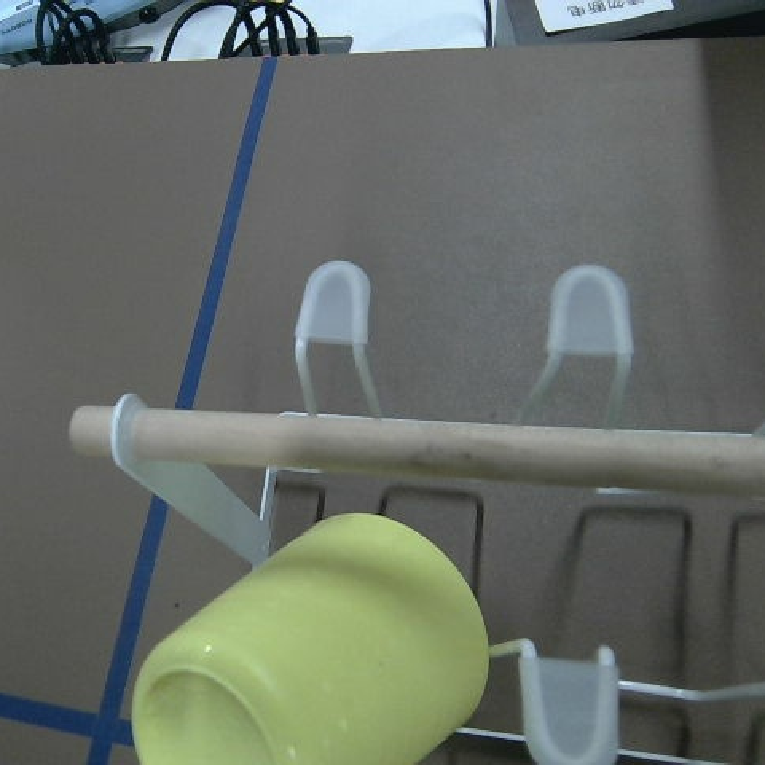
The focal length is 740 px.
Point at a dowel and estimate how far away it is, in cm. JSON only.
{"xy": [700, 462], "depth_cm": 15.5}
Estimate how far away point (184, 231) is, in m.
0.432
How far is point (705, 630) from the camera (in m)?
0.293
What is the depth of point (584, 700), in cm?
15.5
